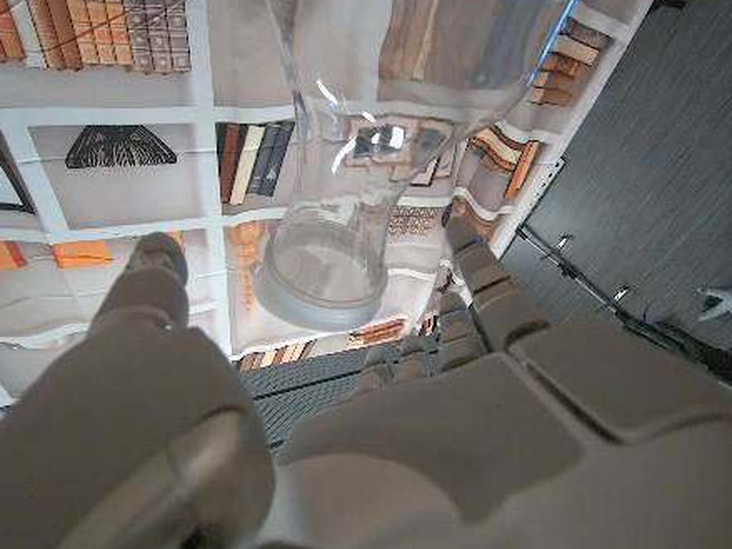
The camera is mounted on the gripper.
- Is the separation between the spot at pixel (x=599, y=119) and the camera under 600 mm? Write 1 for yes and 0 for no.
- 0
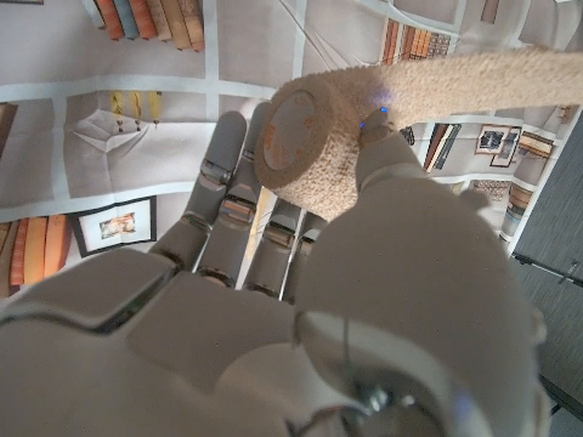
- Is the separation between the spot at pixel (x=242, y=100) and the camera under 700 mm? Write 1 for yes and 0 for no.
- 1
